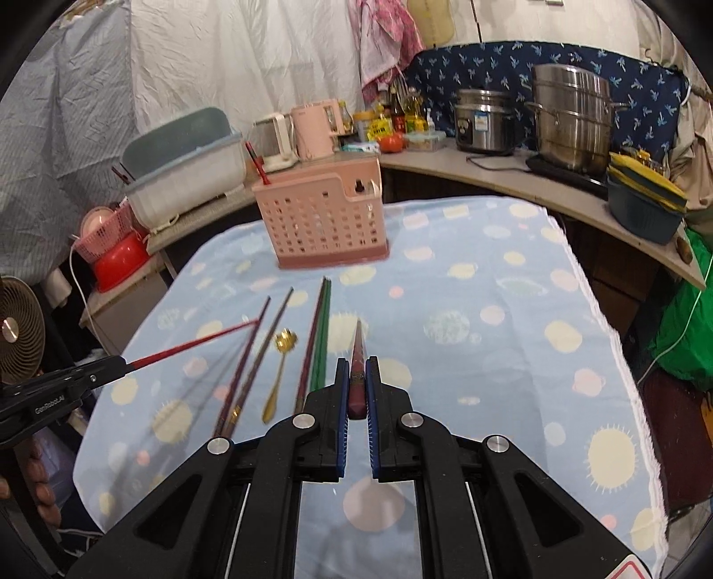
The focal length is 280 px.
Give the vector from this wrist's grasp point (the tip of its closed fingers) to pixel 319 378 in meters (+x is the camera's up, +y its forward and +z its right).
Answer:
(-0.043, 0.141, -0.041)

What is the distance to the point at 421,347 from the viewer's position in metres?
0.28

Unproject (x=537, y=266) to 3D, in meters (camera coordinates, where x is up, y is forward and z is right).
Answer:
(0.048, 0.335, 0.256)

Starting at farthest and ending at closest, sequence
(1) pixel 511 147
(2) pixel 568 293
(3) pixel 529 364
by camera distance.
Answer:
(1) pixel 511 147
(2) pixel 568 293
(3) pixel 529 364

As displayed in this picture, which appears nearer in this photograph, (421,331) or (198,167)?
(421,331)

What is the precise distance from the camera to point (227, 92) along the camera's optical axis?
744mm

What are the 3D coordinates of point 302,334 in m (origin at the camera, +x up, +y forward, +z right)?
(-0.042, 0.331, -0.068)

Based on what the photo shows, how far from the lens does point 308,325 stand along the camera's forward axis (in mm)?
340

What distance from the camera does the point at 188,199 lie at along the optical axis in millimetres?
669

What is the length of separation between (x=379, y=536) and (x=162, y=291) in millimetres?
822

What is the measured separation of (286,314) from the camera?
365 millimetres

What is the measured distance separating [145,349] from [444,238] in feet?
1.74

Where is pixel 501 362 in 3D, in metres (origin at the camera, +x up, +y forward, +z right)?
(-0.062, 0.241, 0.140)

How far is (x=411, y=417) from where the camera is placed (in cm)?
7.4

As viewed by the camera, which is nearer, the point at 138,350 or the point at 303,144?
the point at 138,350

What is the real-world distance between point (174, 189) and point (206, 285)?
1.343 ft

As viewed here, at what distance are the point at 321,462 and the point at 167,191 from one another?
84.1 centimetres

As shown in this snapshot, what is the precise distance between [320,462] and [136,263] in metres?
0.94

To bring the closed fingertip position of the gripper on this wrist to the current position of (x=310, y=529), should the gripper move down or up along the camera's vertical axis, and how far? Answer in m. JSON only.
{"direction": "down", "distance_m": 0.140}

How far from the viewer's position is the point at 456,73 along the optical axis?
3.027 feet

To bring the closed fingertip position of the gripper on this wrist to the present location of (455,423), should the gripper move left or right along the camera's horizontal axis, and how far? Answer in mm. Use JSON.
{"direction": "right", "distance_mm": 81}

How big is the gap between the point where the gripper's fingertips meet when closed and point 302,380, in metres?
0.16

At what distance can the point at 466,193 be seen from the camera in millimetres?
778

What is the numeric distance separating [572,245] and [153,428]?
0.95 m

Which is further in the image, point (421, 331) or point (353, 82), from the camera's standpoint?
point (353, 82)

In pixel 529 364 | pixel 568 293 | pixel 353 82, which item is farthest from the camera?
pixel 353 82

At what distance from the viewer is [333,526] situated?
0.16 metres
